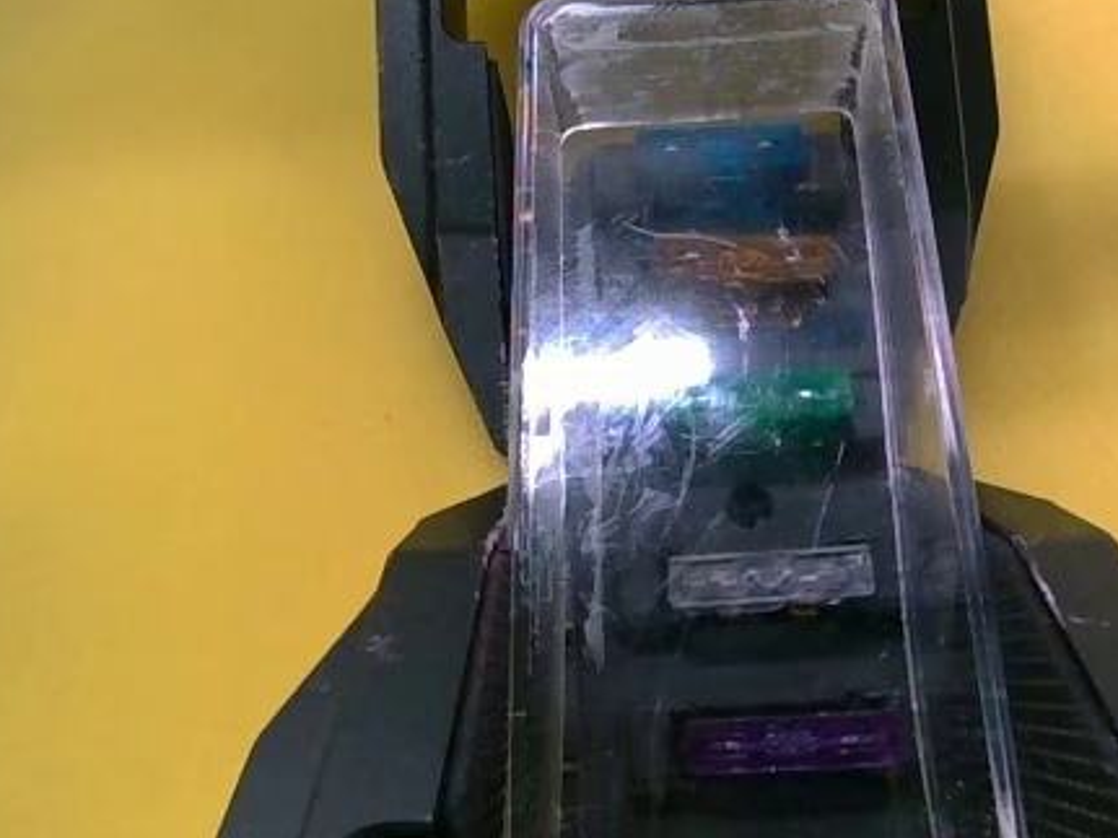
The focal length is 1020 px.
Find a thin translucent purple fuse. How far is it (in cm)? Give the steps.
Pixel: (831, 738)
Endpoints: (680, 747), (903, 739)
Apparent span = sqrt((903 - 680)**2 + (747 - 739)**2) = 223 px
Actual span ~ 1.7 cm
Depth = focal length * actual span / apparent span = 1020 * 1.7 / 223 = 7.8 cm
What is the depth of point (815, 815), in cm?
7.6
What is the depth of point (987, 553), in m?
0.084
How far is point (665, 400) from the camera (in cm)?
9.1
